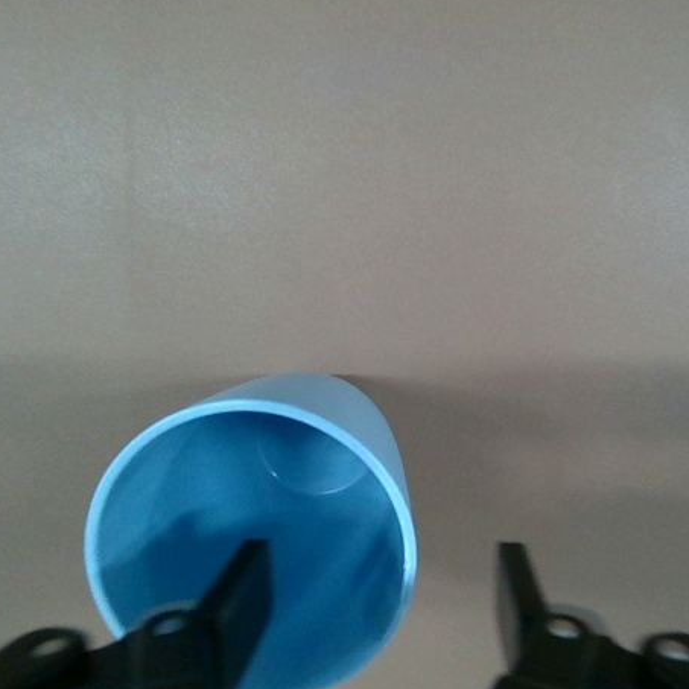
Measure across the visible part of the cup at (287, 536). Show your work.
True span ≈ 7.8 cm
Edge pixels: (90, 586), (408, 506)
Apparent span = √((408 − 90)² + (586 − 506)²) = 328 px
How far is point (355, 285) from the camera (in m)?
0.234
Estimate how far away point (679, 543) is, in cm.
25.3
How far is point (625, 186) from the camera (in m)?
0.232
